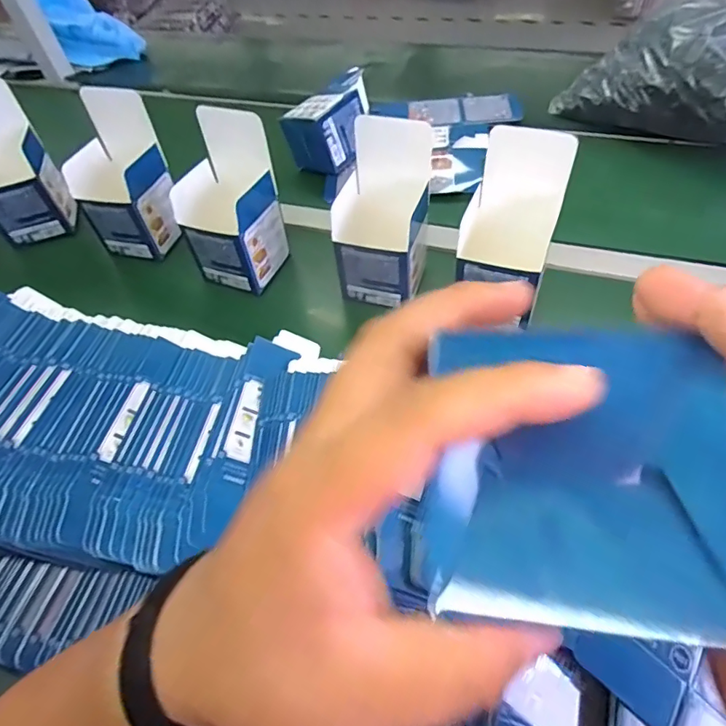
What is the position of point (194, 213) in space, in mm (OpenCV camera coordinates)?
(-191, -170, 543)

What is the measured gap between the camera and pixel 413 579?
13.5 centimetres

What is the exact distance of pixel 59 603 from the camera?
34.7cm

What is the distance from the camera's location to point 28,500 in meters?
0.337

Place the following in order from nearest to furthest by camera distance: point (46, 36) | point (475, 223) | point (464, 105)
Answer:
point (475, 223) < point (464, 105) < point (46, 36)

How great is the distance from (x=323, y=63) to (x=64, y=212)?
645mm

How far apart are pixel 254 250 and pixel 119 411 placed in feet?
0.794

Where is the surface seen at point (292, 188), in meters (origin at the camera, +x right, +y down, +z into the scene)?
(-0.105, -0.263, 0.713)

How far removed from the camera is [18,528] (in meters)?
0.333

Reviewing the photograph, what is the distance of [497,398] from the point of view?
0.408ft

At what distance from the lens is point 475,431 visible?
127mm

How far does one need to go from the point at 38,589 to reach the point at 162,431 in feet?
0.410

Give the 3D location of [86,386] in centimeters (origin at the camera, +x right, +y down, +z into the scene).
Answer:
(-20.9, 1.6, 37.6)

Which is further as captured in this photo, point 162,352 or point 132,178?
point 132,178

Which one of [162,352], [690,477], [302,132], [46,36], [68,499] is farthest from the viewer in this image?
[46,36]

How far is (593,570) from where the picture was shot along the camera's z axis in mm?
144

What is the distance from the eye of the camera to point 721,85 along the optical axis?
1.873ft

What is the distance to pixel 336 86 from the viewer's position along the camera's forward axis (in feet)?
2.301

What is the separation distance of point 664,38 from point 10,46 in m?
1.231

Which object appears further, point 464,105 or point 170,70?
point 170,70

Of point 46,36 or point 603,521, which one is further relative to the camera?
point 46,36

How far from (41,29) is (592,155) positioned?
1.046 meters

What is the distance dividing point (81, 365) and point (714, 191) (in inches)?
34.67
